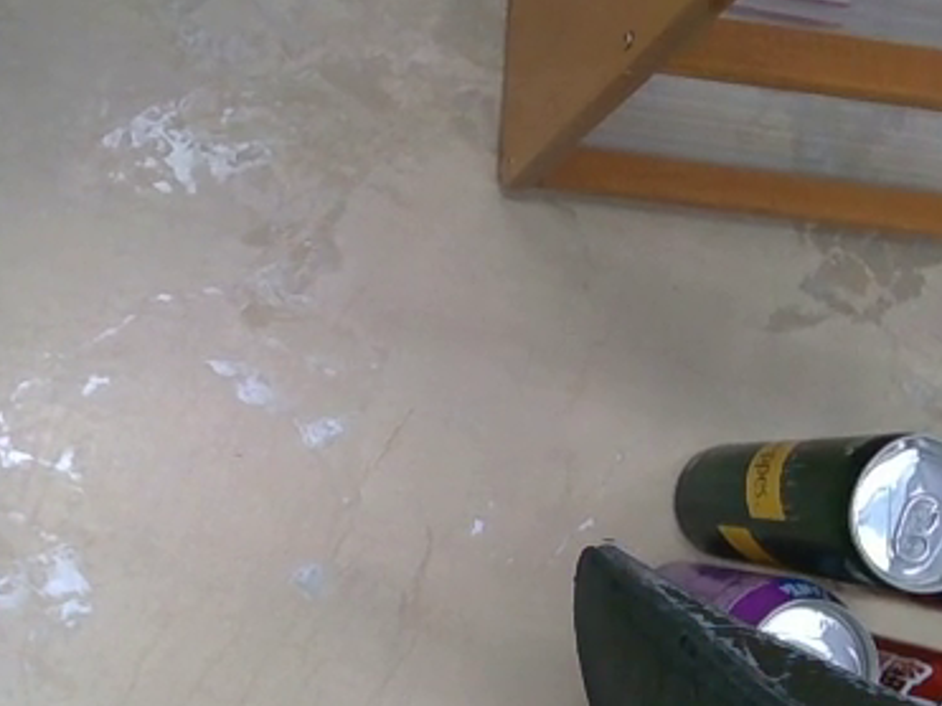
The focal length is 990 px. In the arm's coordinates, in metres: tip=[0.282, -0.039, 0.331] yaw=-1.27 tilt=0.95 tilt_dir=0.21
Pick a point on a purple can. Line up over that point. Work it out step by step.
Purple can: pixel (798, 613)
Going straight down, the gripper lands at: (224, 537)
Gap right in the picture ≈ 0.213 m
Gap up in the picture ≈ -0.027 m
Picture right, in the arm's axes = (cos(yaw), sin(yaw)) = (cos(-1.27), sin(-1.27)) = (0.296, -0.955)
Picture up, in the arm's axes = (-sin(yaw), cos(yaw)) = (0.955, 0.296)
Move = gap right × picture right + gap up × picture up = 0.213 × (0.296, -0.955) + (-0.027) × (0.955, 0.296) = (0.037, -0.211) m
Goal = tip + move = (0.282, -0.039) + (0.037, -0.211) = (0.319, -0.250) m
Length of the move = √(0.037² + (-0.211)²) = 0.214 m
Already lined up (within 0.02 m)? 0.214 ≥ 0.02, so no
